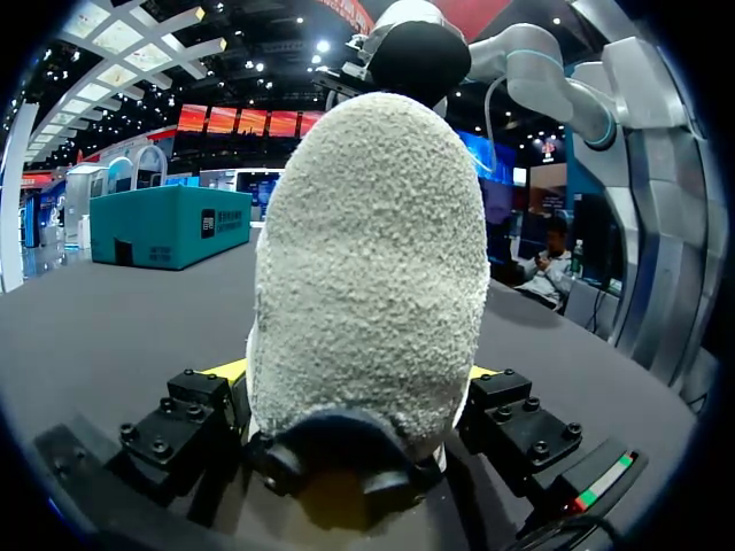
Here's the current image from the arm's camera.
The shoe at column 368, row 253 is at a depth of 5.1 cm.
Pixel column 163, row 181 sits 423.0 cm from the camera.
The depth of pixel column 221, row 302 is 23.5 cm.
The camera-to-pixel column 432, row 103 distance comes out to 15.7 cm.
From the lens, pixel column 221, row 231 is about 46.3 cm away.
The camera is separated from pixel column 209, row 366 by 13.3 cm.
